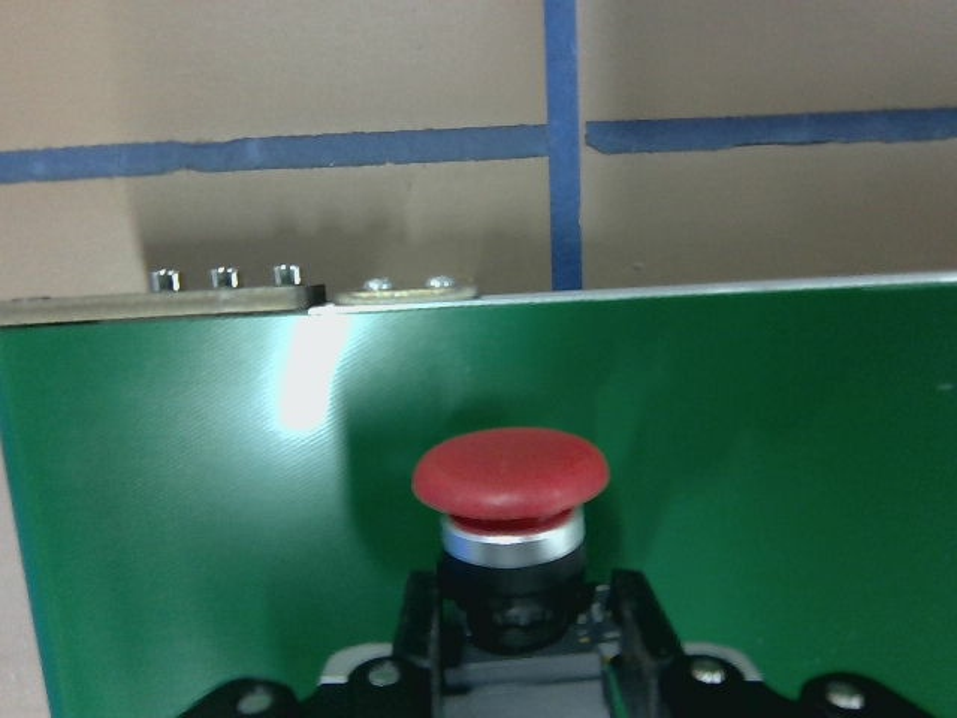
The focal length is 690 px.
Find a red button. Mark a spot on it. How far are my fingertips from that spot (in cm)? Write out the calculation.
Where the fingertips would meet: at (536, 610), depth ≈ 16.0 cm
Red button: at (497, 474), depth ≈ 13.7 cm
Forward = object depth - fingertip depth = 13.7 - 16.0 = -2.3 cm
Right of the fingertips ≈ -1.0 cm
Down from the fingertips ≈ -3.5 cm
Straight-line distance = √(forward² + right² + down²) = √((-2.3)² + (-1.0)² + (-3.5)²) = 4.3 cm
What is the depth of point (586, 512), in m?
0.171
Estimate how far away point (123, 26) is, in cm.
21.4
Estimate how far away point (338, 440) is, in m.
0.166
